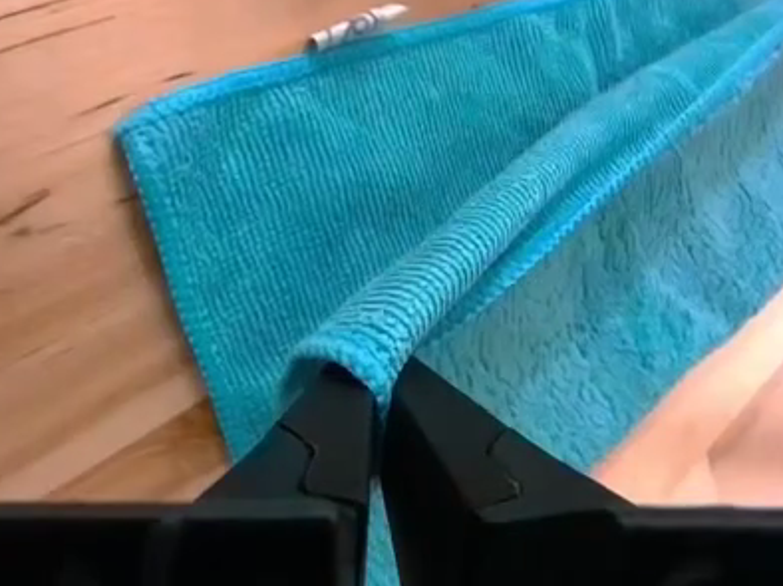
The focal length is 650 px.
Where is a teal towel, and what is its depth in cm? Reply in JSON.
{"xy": [515, 191], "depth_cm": 16.4}
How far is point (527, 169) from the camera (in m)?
0.173
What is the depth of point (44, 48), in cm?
12.5
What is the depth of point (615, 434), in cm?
22.3
